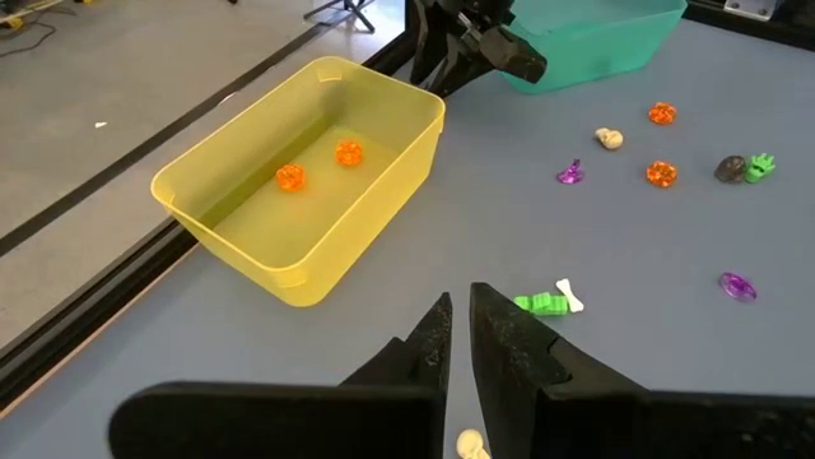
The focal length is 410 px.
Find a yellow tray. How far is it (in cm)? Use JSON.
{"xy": [287, 236], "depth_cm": 31.9}
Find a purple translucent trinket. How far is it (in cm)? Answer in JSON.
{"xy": [736, 286], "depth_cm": 29.5}
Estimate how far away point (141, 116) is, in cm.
170.0
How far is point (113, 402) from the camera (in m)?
0.249
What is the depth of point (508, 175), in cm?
36.1
